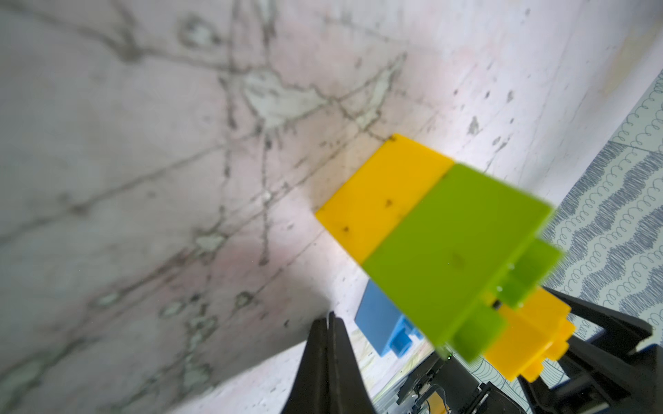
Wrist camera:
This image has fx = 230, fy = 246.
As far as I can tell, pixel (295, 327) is 86 millimeters from the camera.
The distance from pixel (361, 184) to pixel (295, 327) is 57 millimeters.
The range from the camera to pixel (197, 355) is 63 millimeters.
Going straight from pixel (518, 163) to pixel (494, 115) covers 80 millimeters.
